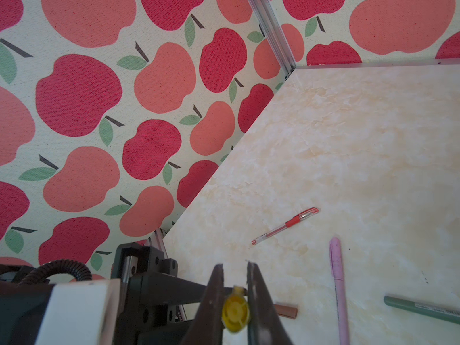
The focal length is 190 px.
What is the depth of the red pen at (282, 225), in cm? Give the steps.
Actual size ≈ 15.2 cm
Edges: (251, 242), (317, 208)
Apparent size = √((317 − 251)² + (242 − 208)²) = 74 px
Distance from the camera = focal length × actual size ÷ apparent size = 190 × 15.2 ÷ 74 = 39.0 cm
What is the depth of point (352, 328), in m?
0.263
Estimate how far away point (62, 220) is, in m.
0.522
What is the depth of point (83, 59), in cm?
43.9
